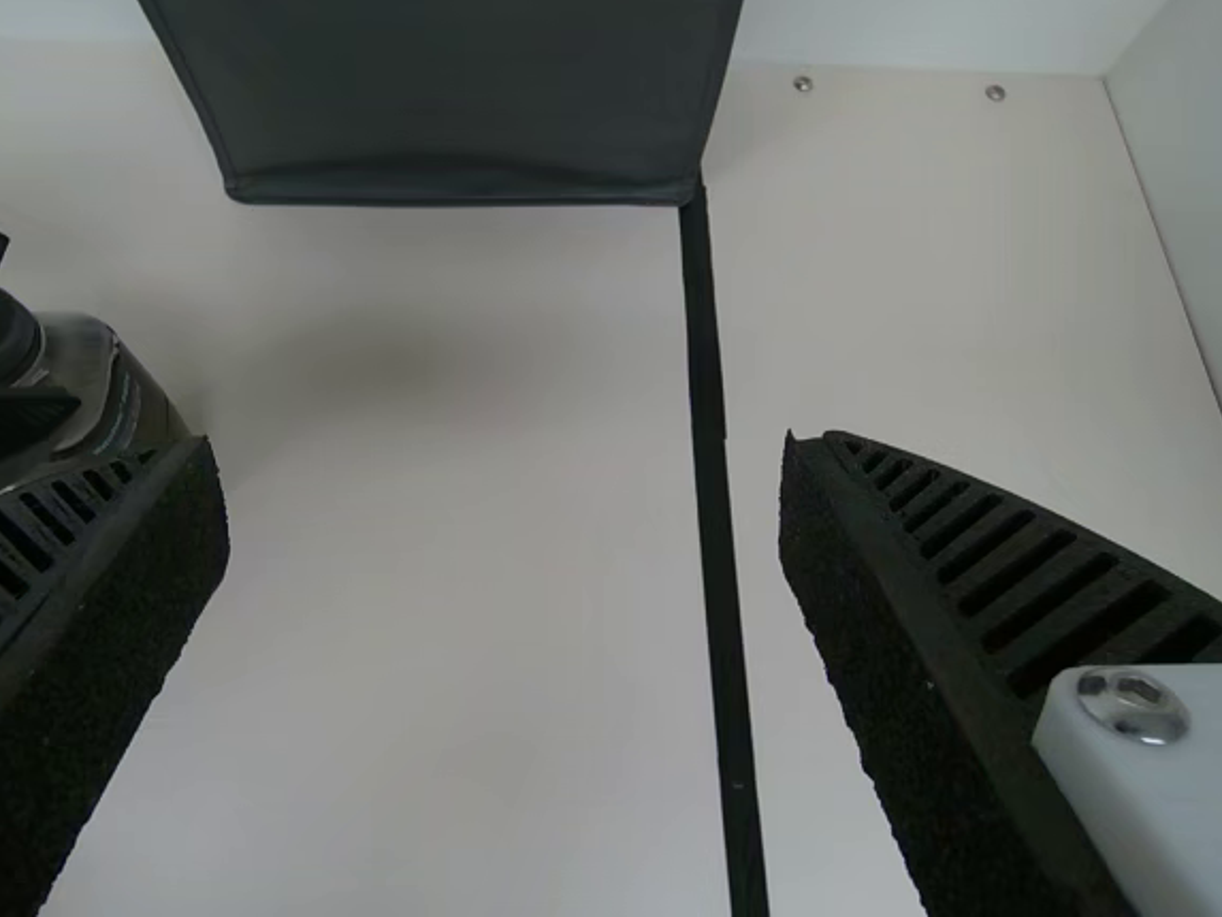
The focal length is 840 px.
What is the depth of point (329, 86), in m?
0.441
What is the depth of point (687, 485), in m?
0.459
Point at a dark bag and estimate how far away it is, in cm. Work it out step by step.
Position in the image: (378, 47)
Endpoints: (167, 49), (728, 49)
Size in the image = 728 - 167 = 561 px
Real size ~ 28.9 cm
Distance = focal length * real size / size in the image = 840 * 28.9 / 561 = 43.3 cm
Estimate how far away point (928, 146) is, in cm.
57.3
